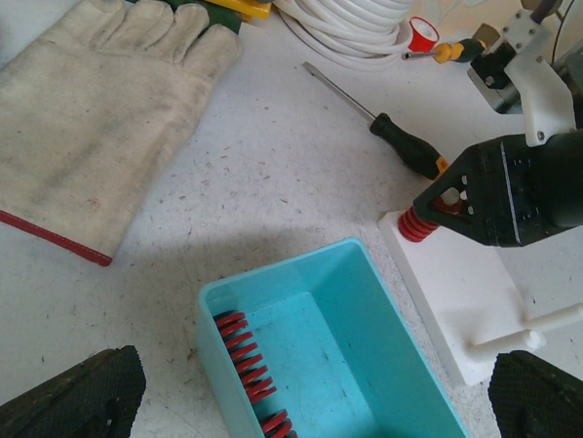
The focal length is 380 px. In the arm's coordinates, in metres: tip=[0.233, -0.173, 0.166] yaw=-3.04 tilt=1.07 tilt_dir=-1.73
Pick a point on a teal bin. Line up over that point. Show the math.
Teal bin: at (283, 268)
Spot straight below the gripper: (205, 432)
Offset right in the picture ≈ 0.020 m
Offset up in the picture ≈ 0.080 m
Picture right, in the arm's axes = (cos(yaw), sin(yaw)) = (cos(-3.04), sin(-3.04)) = (-0.995, -0.101)
Picture up, in the arm's axes = (-sin(yaw), cos(yaw)) = (0.101, -0.995)
Move = offset right × picture right + offset up × picture up = 0.020 × (-0.995, -0.101) + 0.080 × (0.101, -0.995) = (-0.012, -0.082) m
Target = tip + move = (0.233, -0.173) + (-0.012, -0.082) = (0.221, -0.255) m
Length of the move = √((-0.012)² + (-0.082)²) = 0.083 m
Lined up to begin with (within 0.02 m)? 0.083 ≥ 0.02, so no
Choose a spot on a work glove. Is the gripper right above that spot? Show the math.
Work glove: at (88, 126)
Spot straight below the gripper: (205, 432)
Offset right in the picture ≈ -0.114 m
Offset up in the picture ≈ 0.185 m
Picture right, in the arm's axes = (cos(yaw), sin(yaw)) = (cos(-3.04), sin(-3.04)) = (-0.995, -0.101)
Picture up, in the arm's axes = (-sin(yaw), cos(yaw)) = (0.101, -0.995)
Move = offset right × picture right + offset up × picture up = -0.114 × (-0.995, -0.101) + 0.185 × (0.101, -0.995) = (0.132, -0.173) m
Target = tip + move = (0.233, -0.173) + (0.132, -0.173) = (0.365, -0.346) m
Length of the move = √(0.132² + (-0.173)²) = 0.218 m
Lined up (within 0.02 m)? 0.218 ≥ 0.02, so no
